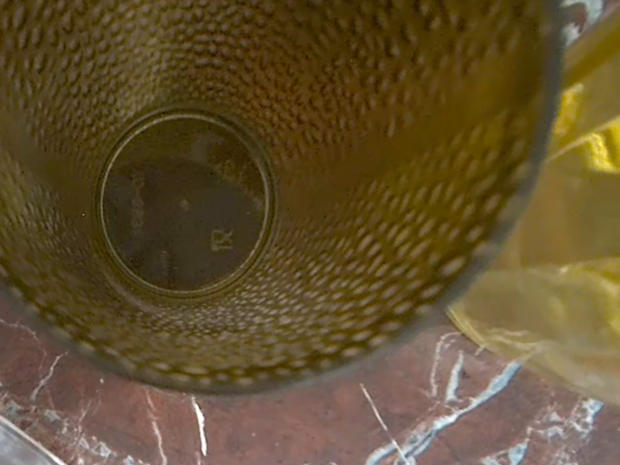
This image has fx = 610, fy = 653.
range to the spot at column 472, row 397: 18.4 centimeters
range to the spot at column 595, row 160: 10.9 centimeters
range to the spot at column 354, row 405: 17.6 centimeters
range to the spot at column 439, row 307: 8.0 centimeters
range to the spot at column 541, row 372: 18.9 centimeters
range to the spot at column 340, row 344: 8.1 centimeters
